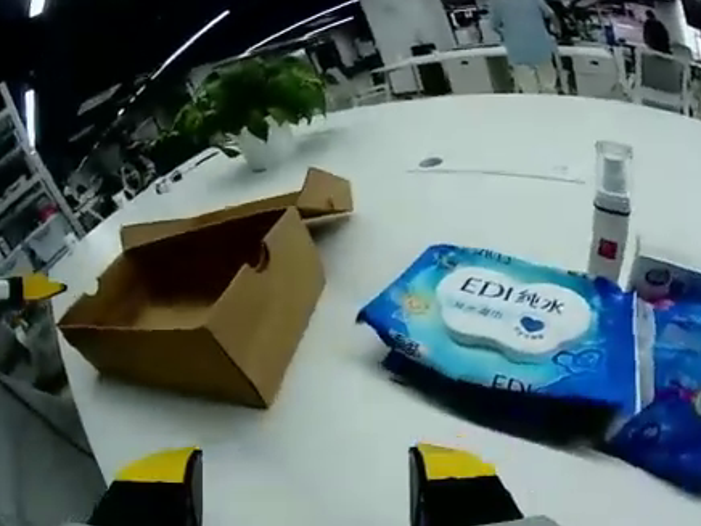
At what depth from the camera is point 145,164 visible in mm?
4938

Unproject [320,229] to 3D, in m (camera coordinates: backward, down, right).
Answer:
(-0.452, -0.045, -0.039)

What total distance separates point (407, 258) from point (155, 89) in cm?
622.3

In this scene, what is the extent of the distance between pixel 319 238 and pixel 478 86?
296.5 centimetres

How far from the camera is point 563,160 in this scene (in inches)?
16.75

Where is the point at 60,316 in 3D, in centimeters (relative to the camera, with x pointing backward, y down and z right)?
(-58.6, 10.7, -68.9)

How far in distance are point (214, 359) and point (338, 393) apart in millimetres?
91

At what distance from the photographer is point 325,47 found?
515.5 centimetres

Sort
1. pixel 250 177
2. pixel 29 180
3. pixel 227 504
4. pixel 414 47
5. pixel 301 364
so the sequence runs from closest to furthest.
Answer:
pixel 227 504
pixel 301 364
pixel 250 177
pixel 29 180
pixel 414 47

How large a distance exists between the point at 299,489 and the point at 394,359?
111 millimetres

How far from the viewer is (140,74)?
4259 mm

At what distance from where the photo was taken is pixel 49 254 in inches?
65.10

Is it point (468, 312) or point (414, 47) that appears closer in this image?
point (468, 312)

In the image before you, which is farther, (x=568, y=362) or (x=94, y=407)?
(x=94, y=407)

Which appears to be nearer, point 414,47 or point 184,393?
point 184,393

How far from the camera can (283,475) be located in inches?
7.32

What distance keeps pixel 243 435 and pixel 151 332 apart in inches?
4.07

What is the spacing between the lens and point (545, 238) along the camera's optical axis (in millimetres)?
300

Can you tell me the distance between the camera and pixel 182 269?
0.400m

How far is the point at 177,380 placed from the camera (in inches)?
10.10

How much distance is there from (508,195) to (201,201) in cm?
71.5

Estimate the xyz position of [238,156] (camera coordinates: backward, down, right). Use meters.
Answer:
(-1.135, -0.391, -0.388)

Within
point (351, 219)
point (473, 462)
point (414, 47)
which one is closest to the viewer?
point (473, 462)
